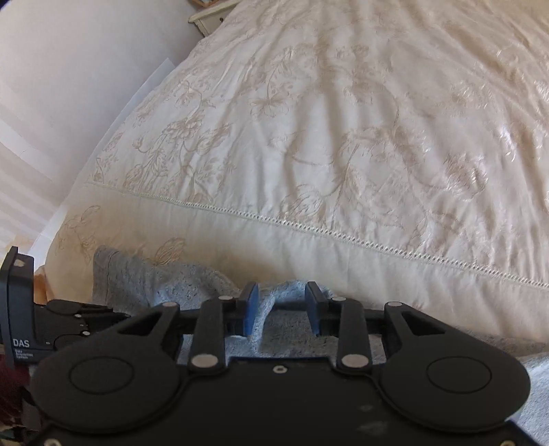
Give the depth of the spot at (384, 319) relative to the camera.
8.3 cm or so.
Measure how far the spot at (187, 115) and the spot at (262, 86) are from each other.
That's roughly 14.6 cm.
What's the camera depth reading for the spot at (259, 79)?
Its depth is about 37.5 cm.
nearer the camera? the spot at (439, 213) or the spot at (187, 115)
the spot at (439, 213)
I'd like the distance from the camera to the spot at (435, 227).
That's 19.9 cm.
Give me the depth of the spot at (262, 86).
Depth: 36.4 cm.
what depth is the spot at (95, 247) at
Estimated at 38.8 cm.
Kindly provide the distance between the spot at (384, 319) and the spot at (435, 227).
approx 15.7 cm
